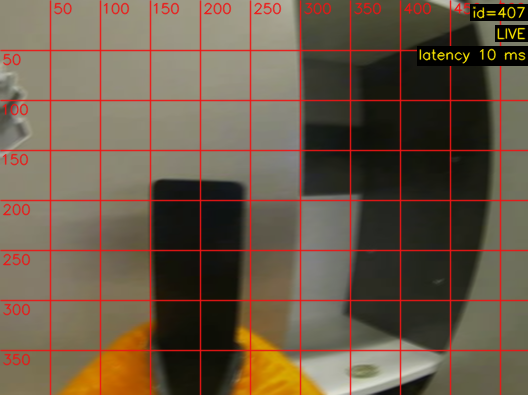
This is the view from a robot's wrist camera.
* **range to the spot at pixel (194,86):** 19.1 cm
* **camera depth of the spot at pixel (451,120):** 34.1 cm
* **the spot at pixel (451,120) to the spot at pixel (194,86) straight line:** 29.2 cm
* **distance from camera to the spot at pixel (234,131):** 20.2 cm
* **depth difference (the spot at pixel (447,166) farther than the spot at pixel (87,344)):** 16.1 cm
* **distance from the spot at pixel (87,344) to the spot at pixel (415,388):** 38.4 cm
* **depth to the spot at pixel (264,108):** 20.6 cm
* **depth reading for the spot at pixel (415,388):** 34.8 cm
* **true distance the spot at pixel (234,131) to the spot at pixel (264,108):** 2.5 cm
